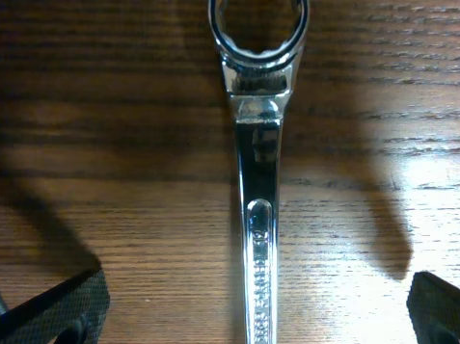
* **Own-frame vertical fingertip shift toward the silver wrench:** up
